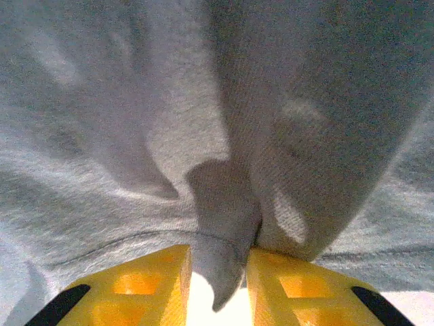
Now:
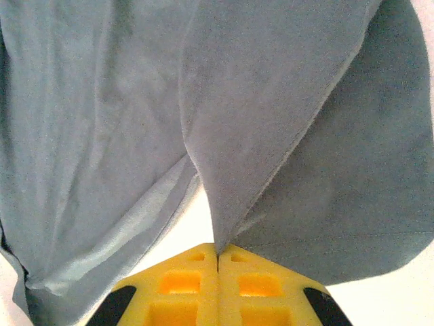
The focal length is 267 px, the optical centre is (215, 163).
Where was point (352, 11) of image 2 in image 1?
out of view
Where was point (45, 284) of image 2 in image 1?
out of view
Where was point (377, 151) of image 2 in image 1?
out of view
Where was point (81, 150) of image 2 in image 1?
out of view
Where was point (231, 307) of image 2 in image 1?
on the gripper
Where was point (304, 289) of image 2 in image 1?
on the gripper
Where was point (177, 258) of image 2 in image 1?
on the gripper
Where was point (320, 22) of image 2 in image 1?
out of view
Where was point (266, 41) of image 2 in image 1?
out of view
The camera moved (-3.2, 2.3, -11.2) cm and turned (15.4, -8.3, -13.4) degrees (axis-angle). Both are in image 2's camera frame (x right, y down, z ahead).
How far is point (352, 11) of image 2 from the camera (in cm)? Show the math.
Same point in image 1: out of view, so can't triangulate
Depth ≈ 14.3 cm
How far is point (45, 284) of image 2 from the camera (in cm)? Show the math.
Same point in image 1: out of view, so can't triangulate
Depth ≈ 32.0 cm
